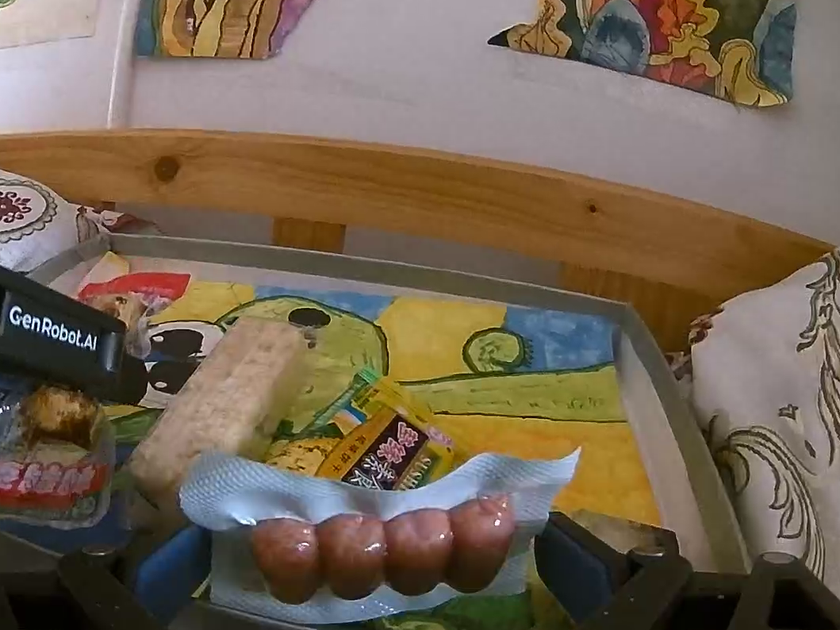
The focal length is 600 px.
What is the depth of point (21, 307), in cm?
11.8
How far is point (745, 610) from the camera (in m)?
0.066
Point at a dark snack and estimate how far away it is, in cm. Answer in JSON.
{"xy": [417, 538], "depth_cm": 11.6}
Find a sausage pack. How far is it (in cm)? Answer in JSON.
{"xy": [303, 549], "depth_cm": 11.5}
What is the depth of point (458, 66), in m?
0.385
